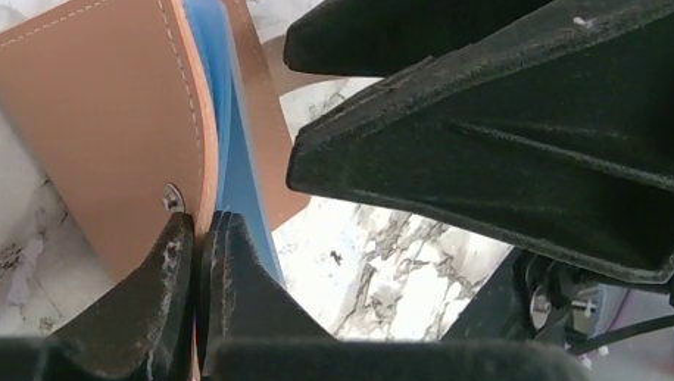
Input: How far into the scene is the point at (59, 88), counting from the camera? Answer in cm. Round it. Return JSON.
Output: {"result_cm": 14}
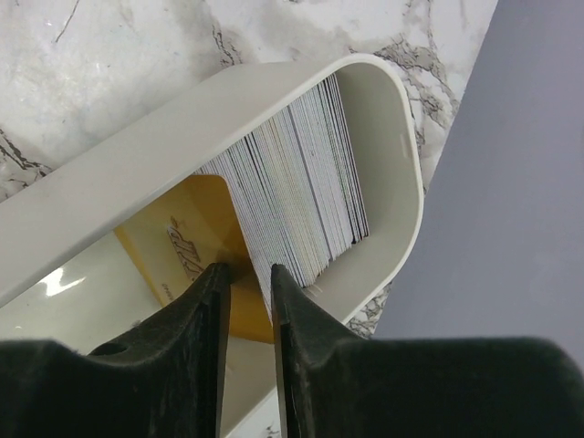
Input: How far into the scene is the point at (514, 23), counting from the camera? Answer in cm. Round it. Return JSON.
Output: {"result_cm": 33}
